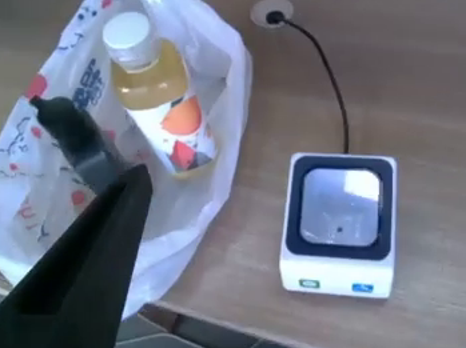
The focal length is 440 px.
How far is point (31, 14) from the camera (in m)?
0.66
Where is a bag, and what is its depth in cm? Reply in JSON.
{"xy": [20, 214], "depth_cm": 36.9}
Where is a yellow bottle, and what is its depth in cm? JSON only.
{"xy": [160, 94], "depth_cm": 35.8}
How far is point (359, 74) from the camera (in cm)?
53.1
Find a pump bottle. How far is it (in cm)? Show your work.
Location: (80, 140)
Edge pixels: (61, 150), (95, 124)
Span in pixels = √((95 − 61)² + (150 − 124)²) = 43 px
Physical span ≈ 3.7 cm
Distance = focal length × physical span ÷ span in pixels = 440 × 3.7 ÷ 43 = 37.9 cm
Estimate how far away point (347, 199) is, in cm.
37.3
